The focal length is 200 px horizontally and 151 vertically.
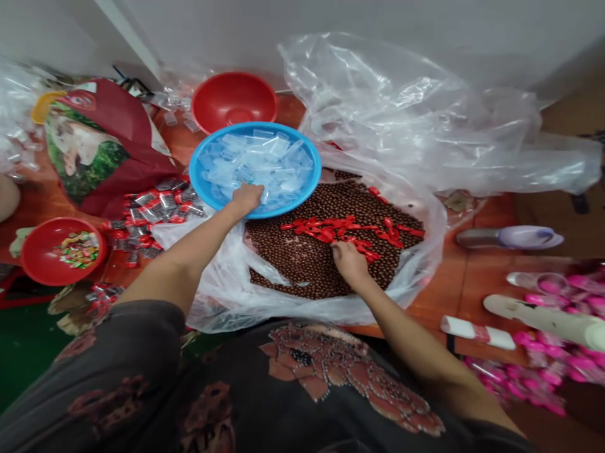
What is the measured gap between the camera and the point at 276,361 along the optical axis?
7.44 inches

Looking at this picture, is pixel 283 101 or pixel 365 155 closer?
pixel 365 155

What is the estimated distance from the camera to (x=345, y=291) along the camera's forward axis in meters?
0.542

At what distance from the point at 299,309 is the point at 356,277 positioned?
178 mm

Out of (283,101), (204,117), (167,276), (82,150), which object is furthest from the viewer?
(283,101)

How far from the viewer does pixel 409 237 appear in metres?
0.581

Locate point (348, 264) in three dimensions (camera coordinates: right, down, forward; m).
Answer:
(0.098, 0.112, 0.463)

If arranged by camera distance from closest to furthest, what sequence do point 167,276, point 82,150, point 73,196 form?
point 167,276 → point 82,150 → point 73,196

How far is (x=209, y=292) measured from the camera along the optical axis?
0.493 m

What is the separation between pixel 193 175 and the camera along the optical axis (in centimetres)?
45.7

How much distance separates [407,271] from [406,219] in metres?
0.185

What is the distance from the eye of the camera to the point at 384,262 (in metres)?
0.555

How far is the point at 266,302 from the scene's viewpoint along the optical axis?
1.605ft

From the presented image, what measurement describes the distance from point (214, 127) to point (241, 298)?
68.4 cm

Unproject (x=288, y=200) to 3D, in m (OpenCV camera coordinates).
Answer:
(-0.040, -0.093, 0.535)

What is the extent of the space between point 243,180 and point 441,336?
2.538 ft

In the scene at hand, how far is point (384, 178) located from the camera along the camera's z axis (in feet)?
1.899

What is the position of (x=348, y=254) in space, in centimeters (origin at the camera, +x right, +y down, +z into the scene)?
(10.1, 8.4, 47.5)

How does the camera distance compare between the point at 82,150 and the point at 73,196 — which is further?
the point at 73,196

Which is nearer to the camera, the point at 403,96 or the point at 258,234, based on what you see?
the point at 403,96

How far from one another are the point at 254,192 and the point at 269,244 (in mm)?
206

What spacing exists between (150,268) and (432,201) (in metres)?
0.586

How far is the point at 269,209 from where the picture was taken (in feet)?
1.746
